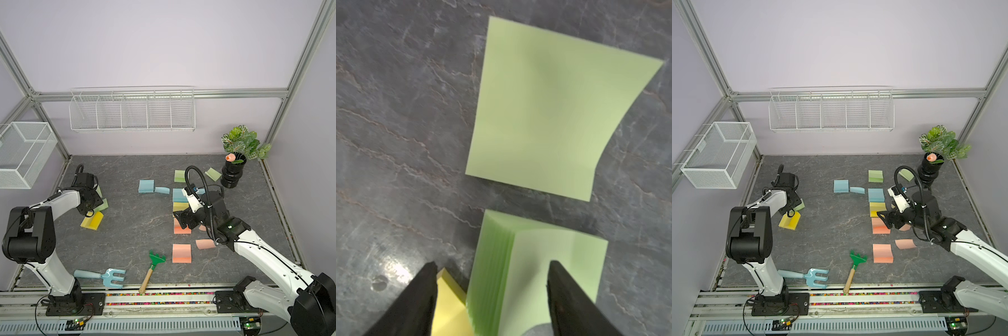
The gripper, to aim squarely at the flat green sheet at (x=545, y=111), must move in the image up.
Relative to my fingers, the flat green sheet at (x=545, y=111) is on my right.
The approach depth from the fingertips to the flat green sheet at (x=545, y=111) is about 4.6 centimeters.
